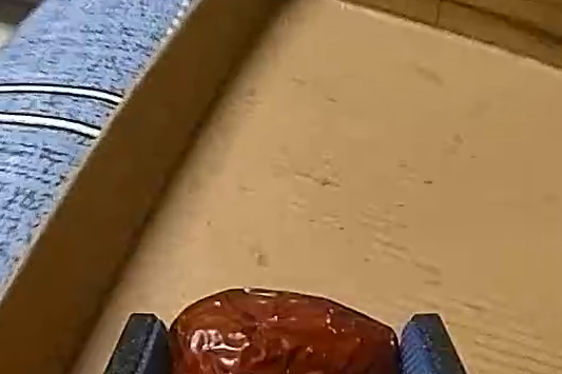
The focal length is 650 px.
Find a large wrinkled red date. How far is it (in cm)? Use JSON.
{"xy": [263, 362], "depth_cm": 10.5}
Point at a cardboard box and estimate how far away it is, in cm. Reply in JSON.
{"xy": [391, 124], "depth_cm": 22.6}
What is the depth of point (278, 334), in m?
0.107
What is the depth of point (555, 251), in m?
0.199
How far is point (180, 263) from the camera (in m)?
0.185
